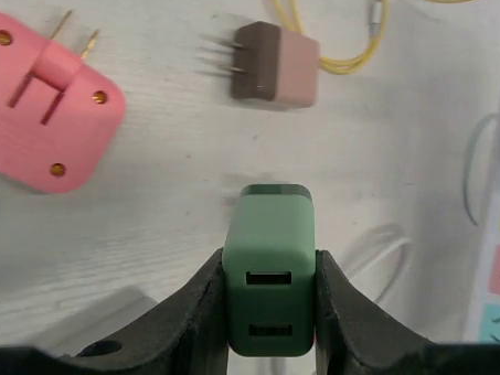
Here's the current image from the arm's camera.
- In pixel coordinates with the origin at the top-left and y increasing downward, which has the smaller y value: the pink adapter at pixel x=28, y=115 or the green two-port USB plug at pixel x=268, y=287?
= the pink adapter
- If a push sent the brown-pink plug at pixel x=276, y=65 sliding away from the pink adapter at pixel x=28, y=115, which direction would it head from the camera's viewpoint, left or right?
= right
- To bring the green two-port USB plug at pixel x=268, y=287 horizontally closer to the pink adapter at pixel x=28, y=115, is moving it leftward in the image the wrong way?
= no
